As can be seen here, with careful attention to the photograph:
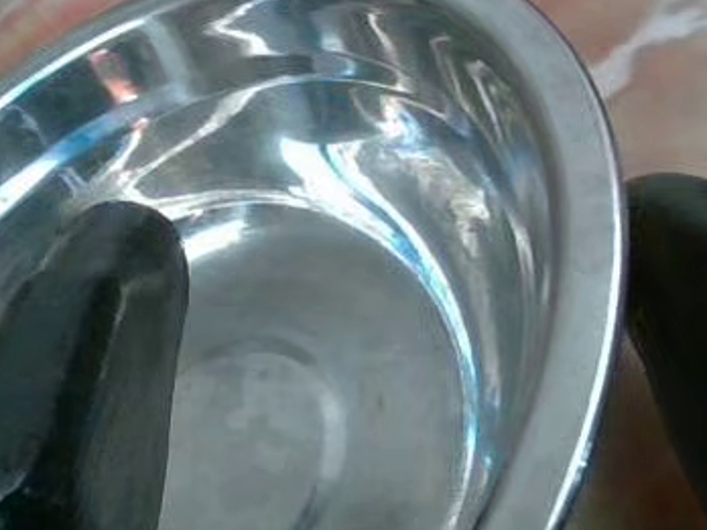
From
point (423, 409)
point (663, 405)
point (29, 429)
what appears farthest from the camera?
point (423, 409)

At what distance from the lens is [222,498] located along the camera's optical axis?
136mm

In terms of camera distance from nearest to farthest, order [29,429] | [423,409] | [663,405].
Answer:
1. [29,429]
2. [663,405]
3. [423,409]

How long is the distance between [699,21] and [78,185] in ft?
0.424

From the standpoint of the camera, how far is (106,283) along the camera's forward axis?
0.244 ft

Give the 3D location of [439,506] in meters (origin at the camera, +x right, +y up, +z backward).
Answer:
(0.012, -0.035, -0.118)

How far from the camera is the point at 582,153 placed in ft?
0.280

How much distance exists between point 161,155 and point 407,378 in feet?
0.234

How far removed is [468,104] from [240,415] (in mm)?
67

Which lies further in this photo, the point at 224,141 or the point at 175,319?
the point at 224,141

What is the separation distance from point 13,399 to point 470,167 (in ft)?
0.276

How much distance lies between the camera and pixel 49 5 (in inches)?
13.45

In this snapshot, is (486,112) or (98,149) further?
(98,149)

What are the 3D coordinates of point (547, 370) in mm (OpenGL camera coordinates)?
(17, -9, -72)

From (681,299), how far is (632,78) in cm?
8.6

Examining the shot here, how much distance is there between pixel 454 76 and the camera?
122mm

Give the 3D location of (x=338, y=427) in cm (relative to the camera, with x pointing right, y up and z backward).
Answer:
(-0.3, -2.7, -13.5)

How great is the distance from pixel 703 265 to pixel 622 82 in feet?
0.289

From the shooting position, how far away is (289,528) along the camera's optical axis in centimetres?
12.7

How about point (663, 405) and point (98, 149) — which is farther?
point (98, 149)

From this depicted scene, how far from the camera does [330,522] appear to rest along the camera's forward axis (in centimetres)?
12.5

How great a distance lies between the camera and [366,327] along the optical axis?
0.472ft

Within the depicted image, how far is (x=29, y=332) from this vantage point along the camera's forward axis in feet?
0.226
